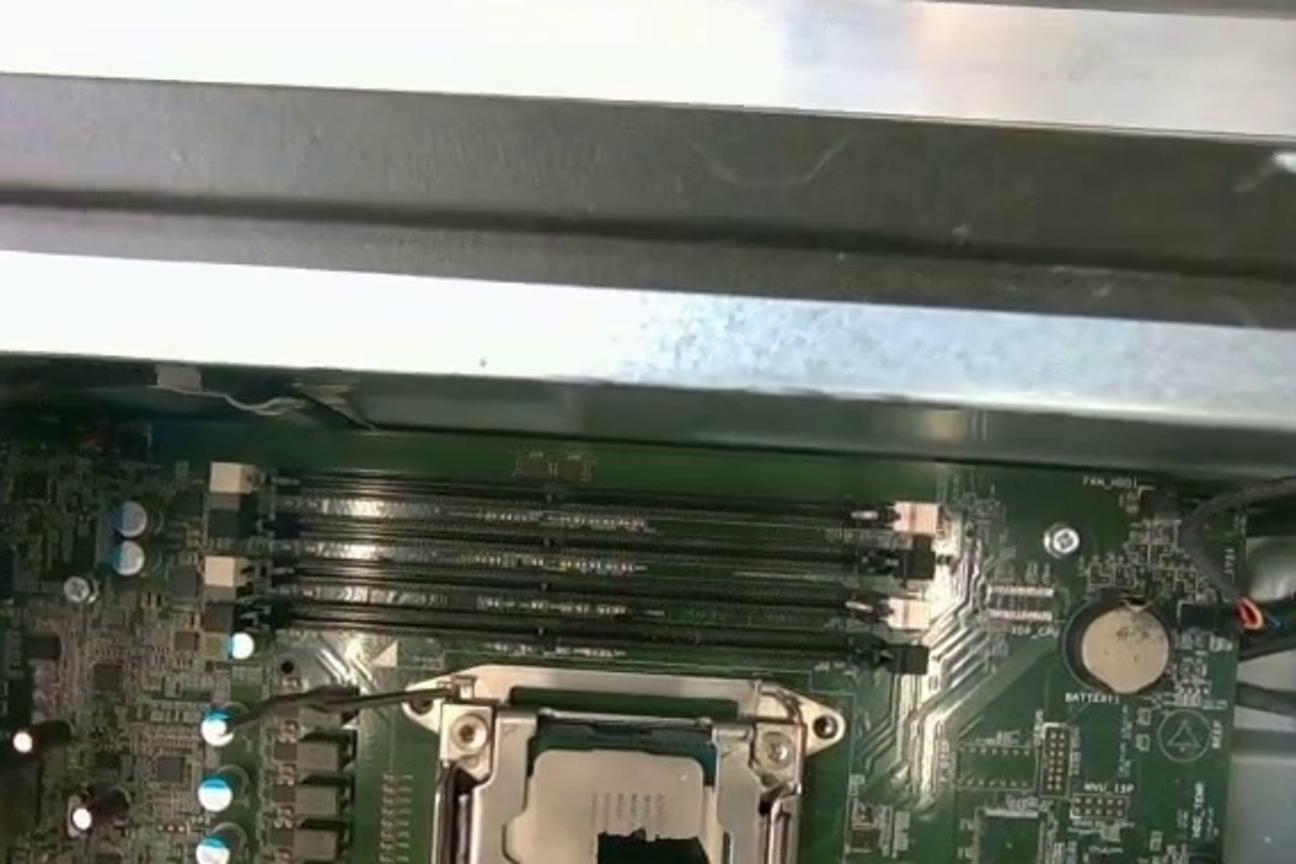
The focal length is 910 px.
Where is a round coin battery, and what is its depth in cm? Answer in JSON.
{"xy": [1121, 644], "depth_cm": 20.6}
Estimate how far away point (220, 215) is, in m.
0.061
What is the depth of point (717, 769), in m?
0.207
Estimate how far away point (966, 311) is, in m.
0.061
